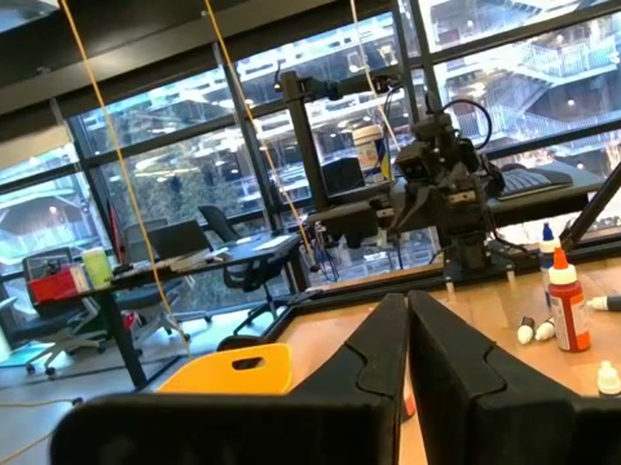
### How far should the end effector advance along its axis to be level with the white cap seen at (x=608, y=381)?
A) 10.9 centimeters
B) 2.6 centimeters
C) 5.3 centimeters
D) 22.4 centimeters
D

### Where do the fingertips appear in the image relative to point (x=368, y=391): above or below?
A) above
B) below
A

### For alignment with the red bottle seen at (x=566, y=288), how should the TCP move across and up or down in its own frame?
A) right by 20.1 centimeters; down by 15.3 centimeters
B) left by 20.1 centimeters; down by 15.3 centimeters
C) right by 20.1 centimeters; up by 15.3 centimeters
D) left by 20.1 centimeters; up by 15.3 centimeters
A

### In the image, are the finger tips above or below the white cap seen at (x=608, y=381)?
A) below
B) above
B

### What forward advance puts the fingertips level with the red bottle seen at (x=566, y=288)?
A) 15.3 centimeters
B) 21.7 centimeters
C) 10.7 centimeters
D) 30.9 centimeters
D

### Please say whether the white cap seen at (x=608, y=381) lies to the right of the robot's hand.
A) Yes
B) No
A

